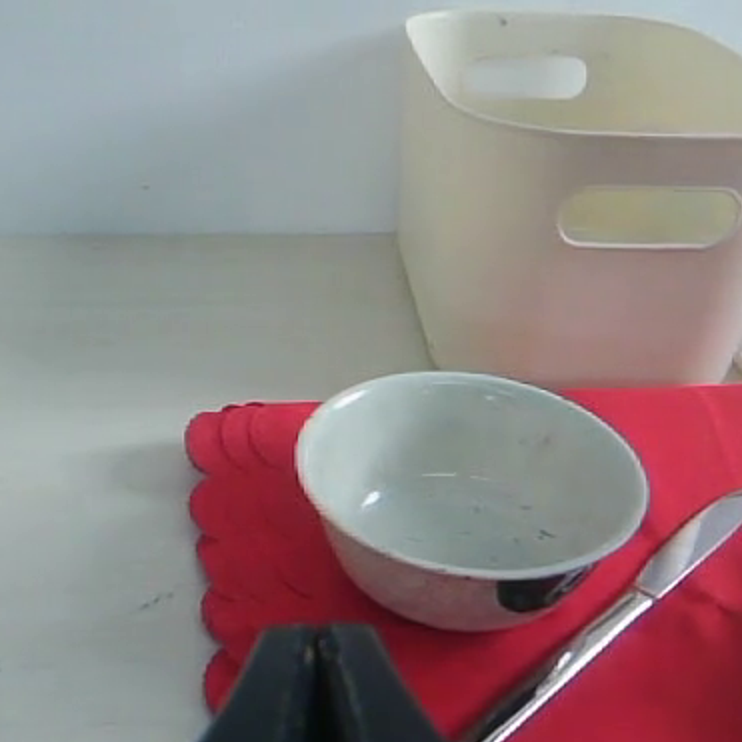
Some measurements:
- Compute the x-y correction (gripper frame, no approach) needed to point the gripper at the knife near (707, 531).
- 156 millimetres right / 100 millimetres down
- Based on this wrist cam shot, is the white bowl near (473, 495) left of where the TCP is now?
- no
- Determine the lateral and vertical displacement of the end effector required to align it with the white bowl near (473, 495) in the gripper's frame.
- 67 millimetres right / 93 millimetres down
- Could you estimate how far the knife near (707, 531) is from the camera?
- 389 millimetres
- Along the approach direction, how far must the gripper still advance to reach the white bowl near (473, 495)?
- 269 millimetres
